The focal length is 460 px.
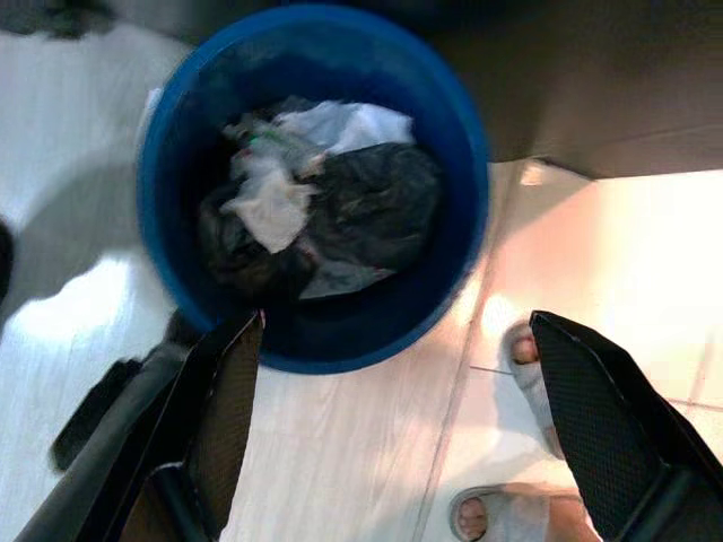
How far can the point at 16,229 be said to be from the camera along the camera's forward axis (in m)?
0.519

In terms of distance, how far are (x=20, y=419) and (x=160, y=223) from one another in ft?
1.238

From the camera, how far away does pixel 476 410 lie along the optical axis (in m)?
0.670

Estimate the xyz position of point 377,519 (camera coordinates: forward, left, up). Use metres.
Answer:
(0.669, -0.023, -0.373)

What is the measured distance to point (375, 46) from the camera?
0.352m

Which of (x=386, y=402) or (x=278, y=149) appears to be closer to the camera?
(x=278, y=149)

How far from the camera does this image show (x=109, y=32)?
50.8 cm

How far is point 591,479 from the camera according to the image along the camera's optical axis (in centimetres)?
8.5

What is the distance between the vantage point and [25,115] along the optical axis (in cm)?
50.9

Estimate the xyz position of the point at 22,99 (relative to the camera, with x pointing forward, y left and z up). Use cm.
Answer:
(50.7, 37.7, 18.4)

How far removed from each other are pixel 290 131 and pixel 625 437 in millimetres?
388

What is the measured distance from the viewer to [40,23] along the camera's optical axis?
497mm

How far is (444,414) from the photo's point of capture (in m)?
0.663

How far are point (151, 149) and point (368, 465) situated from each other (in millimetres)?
513

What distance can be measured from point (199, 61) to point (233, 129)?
97mm

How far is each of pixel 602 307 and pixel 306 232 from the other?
48.8cm

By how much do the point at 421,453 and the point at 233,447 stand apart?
636 millimetres

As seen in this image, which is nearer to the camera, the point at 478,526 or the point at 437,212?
the point at 437,212

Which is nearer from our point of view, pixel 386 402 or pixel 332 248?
pixel 332 248

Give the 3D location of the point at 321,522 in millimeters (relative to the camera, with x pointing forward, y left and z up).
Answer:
(649, 58, -365)

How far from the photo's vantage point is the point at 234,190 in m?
0.401
